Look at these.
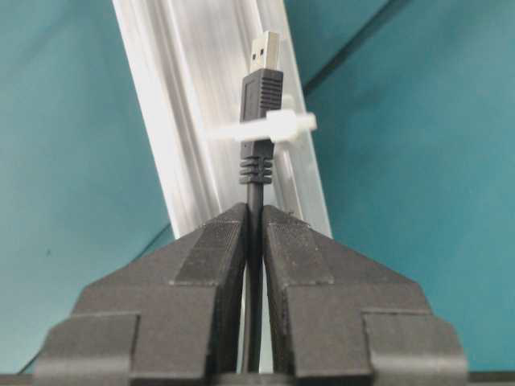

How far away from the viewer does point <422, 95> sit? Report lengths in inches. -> 9.1 inches
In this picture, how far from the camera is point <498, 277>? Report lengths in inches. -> 9.5 inches
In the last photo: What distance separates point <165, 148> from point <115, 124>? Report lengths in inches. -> 1.1 inches
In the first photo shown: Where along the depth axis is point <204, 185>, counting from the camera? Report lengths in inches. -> 7.8 inches
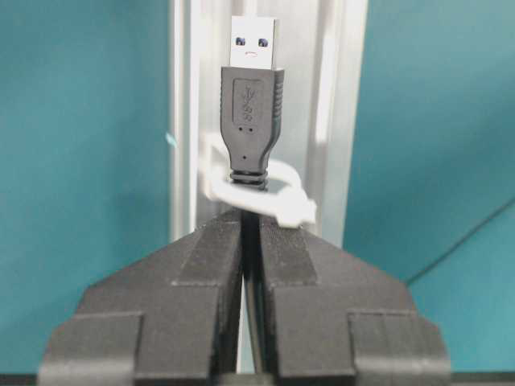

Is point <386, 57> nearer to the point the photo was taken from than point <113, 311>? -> no
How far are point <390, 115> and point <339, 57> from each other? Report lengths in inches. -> 1.5 inches
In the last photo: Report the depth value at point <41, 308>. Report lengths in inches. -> 7.4 inches
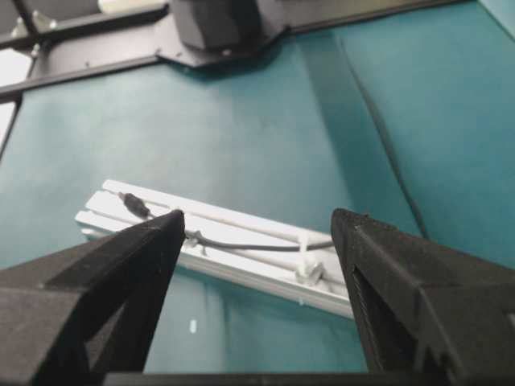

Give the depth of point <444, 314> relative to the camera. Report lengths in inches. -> 3.0 inches
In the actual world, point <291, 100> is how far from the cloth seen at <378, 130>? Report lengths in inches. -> 4.8 inches
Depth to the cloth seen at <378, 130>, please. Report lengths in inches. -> 23.3 inches
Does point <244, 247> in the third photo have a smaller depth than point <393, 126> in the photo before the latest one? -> no
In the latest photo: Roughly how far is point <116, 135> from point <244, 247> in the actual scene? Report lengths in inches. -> 11.3 inches
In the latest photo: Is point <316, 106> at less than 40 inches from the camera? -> yes
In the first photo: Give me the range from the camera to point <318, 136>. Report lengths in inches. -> 8.9 inches
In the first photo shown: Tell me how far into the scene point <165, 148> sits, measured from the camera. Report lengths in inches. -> 7.5 inches
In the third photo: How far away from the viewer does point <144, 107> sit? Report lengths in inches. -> 27.9 inches
